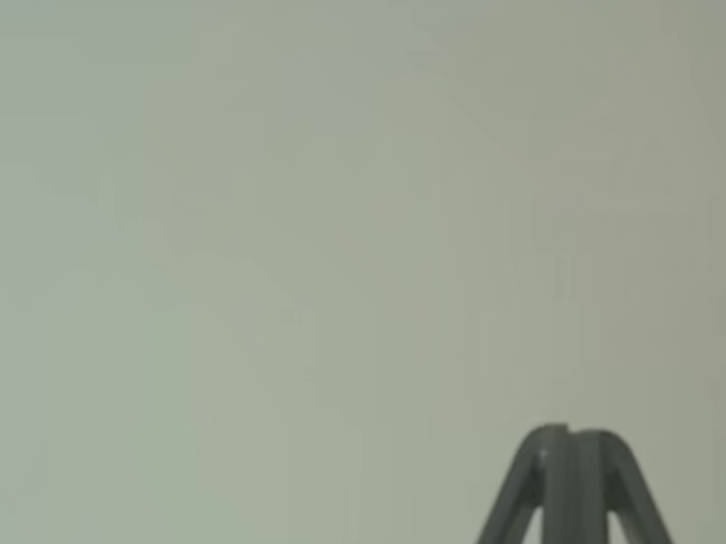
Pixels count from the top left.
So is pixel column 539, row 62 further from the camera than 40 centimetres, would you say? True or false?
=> True
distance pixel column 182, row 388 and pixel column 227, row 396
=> I'd say 3.8 centimetres.
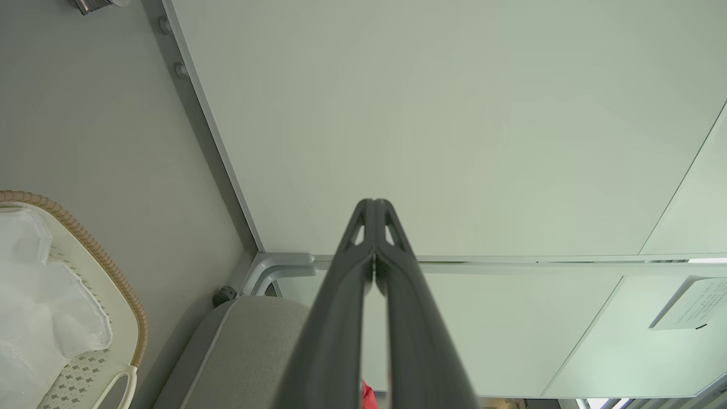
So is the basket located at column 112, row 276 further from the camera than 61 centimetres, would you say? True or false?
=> False
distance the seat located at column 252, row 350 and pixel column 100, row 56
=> I'd say 68.4 centimetres.
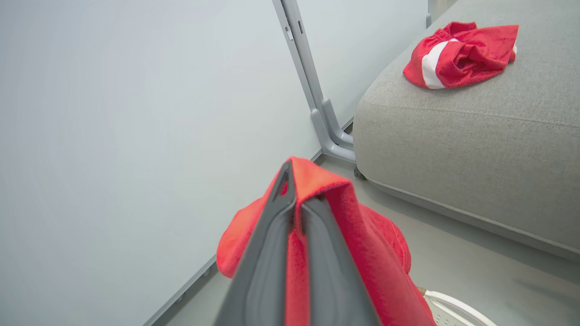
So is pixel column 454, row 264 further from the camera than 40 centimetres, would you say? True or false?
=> True
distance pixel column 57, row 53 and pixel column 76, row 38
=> I'd say 4.2 centimetres.
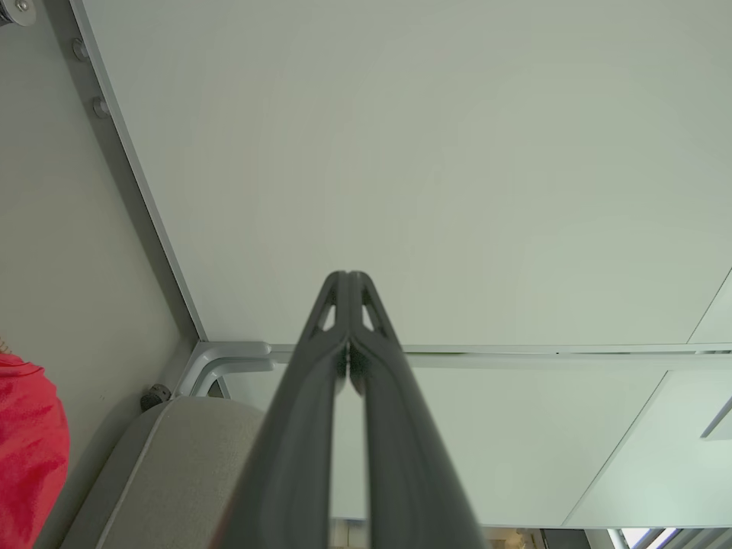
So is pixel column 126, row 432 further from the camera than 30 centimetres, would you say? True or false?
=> True
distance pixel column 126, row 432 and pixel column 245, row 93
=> I'd say 70.9 centimetres.
